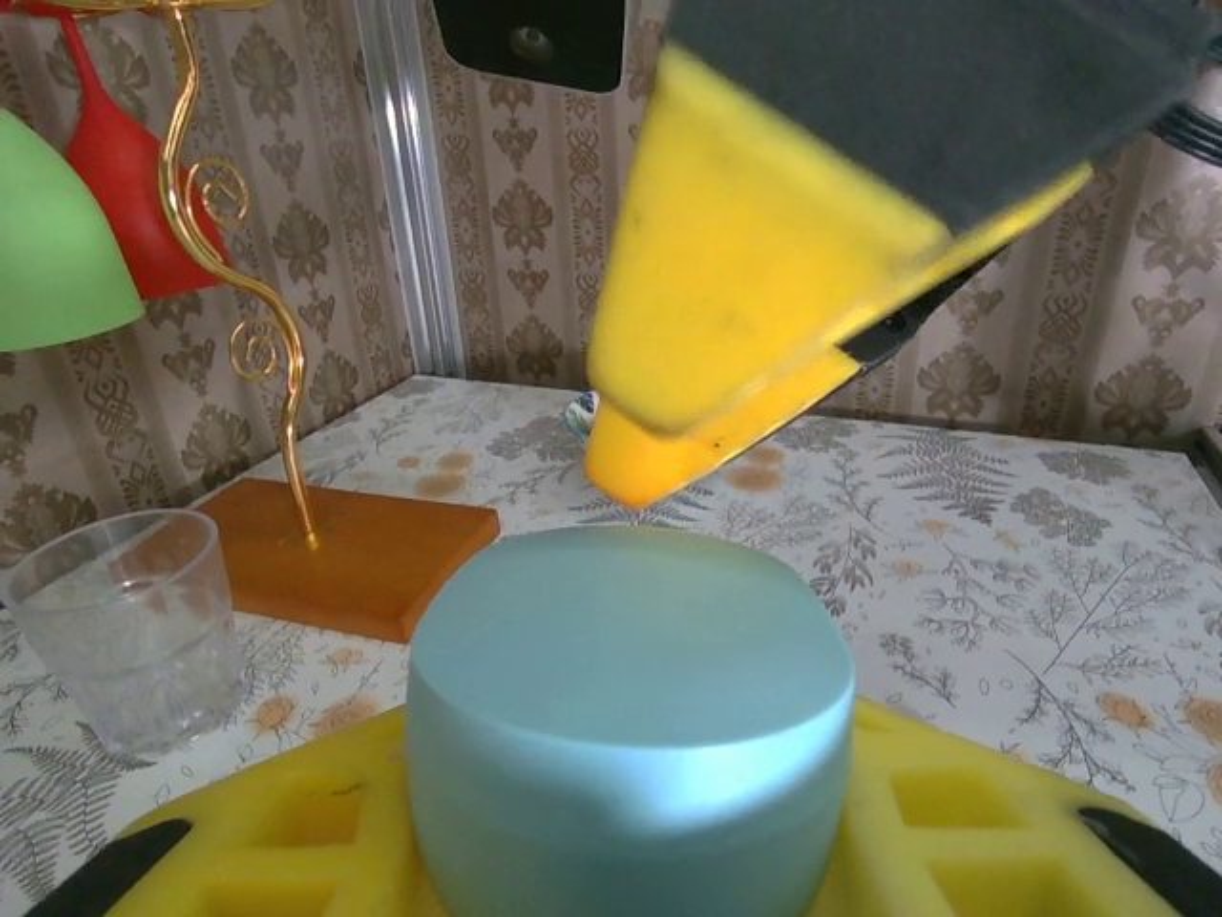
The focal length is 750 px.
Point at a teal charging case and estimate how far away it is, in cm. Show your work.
Pixel: (631, 696)
Endpoints: (407, 722), (850, 722)
Apparent size = 850 - 407 = 443 px
Real size ≈ 3.5 cm
Distance from the camera = focal length · real size / apparent size = 750 · 3.5 / 443 = 5.9 cm
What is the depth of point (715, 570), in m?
0.078
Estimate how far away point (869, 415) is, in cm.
70.2
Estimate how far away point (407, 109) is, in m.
0.729
